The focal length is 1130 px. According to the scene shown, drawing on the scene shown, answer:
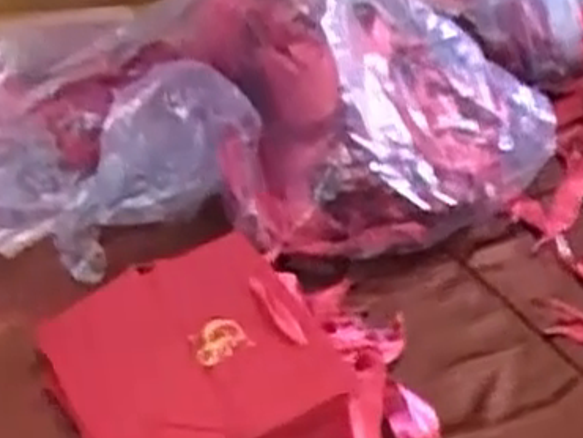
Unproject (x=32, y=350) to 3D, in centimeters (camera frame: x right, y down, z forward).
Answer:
(-15.5, 7.9, 66.6)

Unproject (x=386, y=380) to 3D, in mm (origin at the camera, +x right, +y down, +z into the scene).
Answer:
(58, 98, 686)

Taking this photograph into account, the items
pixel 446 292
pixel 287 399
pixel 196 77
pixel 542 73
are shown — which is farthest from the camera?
pixel 542 73

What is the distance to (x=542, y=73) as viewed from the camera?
103.6 centimetres

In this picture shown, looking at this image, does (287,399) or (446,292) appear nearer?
(287,399)

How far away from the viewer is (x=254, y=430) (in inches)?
24.30

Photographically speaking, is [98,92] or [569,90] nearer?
[98,92]

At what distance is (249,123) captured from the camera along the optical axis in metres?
0.729

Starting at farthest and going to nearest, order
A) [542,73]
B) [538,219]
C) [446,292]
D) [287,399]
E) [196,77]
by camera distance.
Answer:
[542,73] → [538,219] → [446,292] → [196,77] → [287,399]

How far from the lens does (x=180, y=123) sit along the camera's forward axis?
719mm

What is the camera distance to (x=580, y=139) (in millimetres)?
952

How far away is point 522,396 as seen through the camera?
71.6 cm

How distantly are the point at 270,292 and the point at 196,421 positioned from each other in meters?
0.090

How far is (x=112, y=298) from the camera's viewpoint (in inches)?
25.96

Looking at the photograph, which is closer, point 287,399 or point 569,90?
point 287,399

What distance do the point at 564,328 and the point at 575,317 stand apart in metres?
0.012

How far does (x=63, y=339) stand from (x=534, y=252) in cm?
38.1

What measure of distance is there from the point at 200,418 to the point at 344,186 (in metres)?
0.211

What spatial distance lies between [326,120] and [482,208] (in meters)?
0.156

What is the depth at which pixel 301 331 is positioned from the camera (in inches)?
25.27

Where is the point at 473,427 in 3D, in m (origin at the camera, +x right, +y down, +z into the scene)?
(0.110, 0.127, 0.689)

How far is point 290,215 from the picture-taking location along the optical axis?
0.754 m

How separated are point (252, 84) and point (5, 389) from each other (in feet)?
0.966
